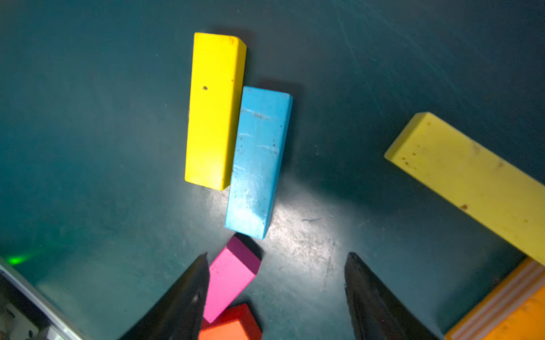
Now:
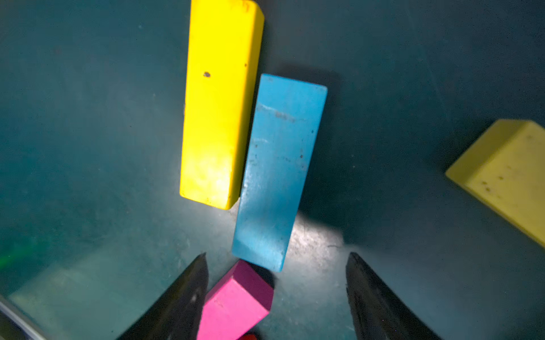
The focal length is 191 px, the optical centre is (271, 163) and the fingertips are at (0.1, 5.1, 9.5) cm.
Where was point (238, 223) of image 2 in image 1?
[229, 202]
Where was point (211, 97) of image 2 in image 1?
[208, 104]
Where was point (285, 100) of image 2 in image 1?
[260, 104]
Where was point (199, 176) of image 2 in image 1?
[200, 165]
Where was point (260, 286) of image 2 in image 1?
[249, 255]
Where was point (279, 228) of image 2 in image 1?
[260, 202]
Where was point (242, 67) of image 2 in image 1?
[230, 81]
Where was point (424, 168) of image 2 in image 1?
[368, 152]
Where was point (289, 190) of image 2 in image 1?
[267, 171]
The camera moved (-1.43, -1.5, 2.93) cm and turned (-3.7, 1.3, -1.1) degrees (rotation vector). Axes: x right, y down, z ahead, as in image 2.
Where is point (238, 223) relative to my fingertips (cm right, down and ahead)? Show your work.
Match in image 1: (229, 202)
Lens distortion: small
With the camera's turn undone = (229, 202) rotated by (3.7, -1.3, 1.1) degrees = (224, 189)
Parallax in y = 189 − 223 = -34 px
Pixels from centre = 189 − 163 = 26 px
Depth = (focal length × move down − pixels from centre × move ahead) ÷ parallax = (191 × (-1.5) − 26 × 2.93) ÷ (-34) = (-286.5 − 76.18) ÷ (-34) = -362.68 ÷ (-34) = 10.7 cm
Right of the camera ≈ -1.9 cm
Down from the camera ≈ 3.1 cm
Offset = (right, down, depth) − fingertips = (-1.9, 3.1, 10.7) − (0.1, 5.1, 9.5) = (-2.0, -2.0, 1.2) cm
Is that point where the fingertips would close? no
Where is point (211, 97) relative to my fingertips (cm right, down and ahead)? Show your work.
Match in image 1: (208, 104)
Lens distortion: small
With the camera's turn undone = (208, 104) rotated by (3.7, -1.3, 1.1) degrees = (203, 88)
Parallax in y = 88 − 97 = -9 px, too small to triangulate
Depth by eye ≈ 8.9 cm
Right of the camera ≈ -2.8 cm
Down from the camera ≈ -2.9 cm
Offset = (right, down, depth) − fingertips = (-2.8, -2.9, 8.9) − (0.1, 5.1, 9.5) = (-2.9, -8.0, -0.6) cm
Is that point where the fingertips would close? no
